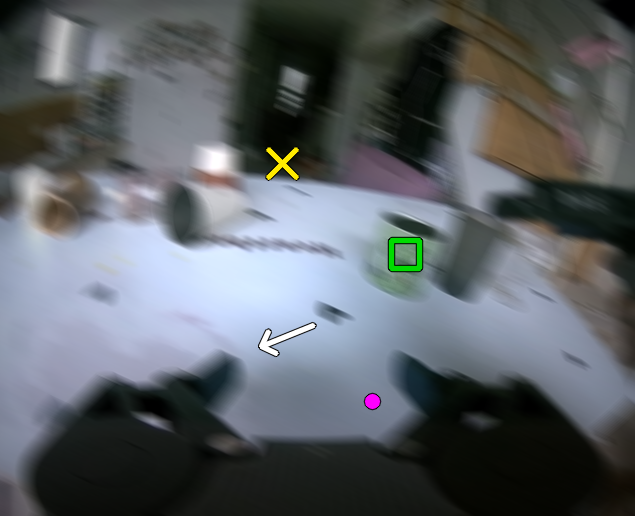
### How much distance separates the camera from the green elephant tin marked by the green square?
Its depth is about 314mm.

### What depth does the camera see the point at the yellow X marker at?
3715mm from the camera.

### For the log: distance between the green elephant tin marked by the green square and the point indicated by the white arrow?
~181mm

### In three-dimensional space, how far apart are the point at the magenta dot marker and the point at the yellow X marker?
Around 3955mm.

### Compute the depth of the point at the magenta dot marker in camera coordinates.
Depth: 219mm.

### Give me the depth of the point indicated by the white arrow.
About 246mm from the camera.

